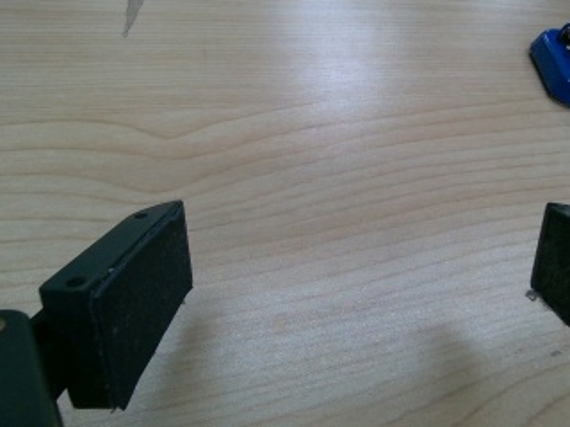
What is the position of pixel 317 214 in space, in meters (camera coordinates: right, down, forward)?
(0.011, 0.000, 0.129)

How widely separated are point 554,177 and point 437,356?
9.1 centimetres

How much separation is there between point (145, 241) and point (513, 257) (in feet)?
0.367

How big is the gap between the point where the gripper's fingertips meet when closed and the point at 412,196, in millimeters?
36

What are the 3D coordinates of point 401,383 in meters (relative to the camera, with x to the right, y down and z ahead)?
(0.031, 0.045, 0.100)

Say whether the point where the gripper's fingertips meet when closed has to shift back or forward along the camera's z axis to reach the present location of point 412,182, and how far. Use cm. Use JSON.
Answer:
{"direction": "forward", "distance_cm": 2.6}

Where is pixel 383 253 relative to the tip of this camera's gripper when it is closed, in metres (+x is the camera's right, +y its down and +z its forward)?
(0.011, 0.005, 0.009)

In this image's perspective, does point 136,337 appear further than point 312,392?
No

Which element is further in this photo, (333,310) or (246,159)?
(246,159)

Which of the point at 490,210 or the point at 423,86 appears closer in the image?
the point at 490,210

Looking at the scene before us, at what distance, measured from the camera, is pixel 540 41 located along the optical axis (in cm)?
17.7

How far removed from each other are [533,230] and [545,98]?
79 millimetres

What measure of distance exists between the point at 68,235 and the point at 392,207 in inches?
4.05

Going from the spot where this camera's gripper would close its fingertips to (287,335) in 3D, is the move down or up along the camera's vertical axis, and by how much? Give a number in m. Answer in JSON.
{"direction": "down", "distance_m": 0.026}

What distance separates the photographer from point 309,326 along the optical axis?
108 mm

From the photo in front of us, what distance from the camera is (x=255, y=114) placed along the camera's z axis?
0.507 ft

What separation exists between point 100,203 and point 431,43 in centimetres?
16.7

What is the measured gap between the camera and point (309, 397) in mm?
98

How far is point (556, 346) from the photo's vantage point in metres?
0.105

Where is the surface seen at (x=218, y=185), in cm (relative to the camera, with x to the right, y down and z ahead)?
(-2.2, -0.9, 13.5)

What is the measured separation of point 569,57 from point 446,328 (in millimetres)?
147

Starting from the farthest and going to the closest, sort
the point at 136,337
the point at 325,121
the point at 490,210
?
the point at 325,121, the point at 490,210, the point at 136,337

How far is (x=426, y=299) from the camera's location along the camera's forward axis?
113 mm

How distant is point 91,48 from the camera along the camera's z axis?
174mm

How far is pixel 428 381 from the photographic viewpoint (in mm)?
100

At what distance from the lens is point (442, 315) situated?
0.110m

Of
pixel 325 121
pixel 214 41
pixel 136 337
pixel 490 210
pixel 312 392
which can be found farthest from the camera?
pixel 214 41
